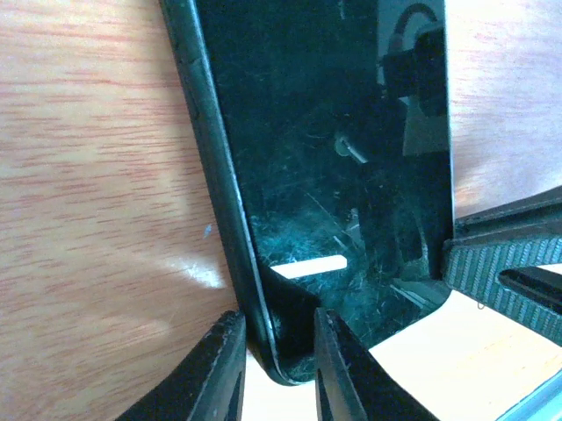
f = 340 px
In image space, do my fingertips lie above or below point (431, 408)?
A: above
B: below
A: above
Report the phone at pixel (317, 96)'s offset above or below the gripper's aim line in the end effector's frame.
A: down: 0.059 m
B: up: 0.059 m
B: up: 0.059 m
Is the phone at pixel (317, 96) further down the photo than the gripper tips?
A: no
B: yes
A: no
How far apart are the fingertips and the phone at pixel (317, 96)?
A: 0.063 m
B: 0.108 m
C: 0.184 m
A: 0.063 m
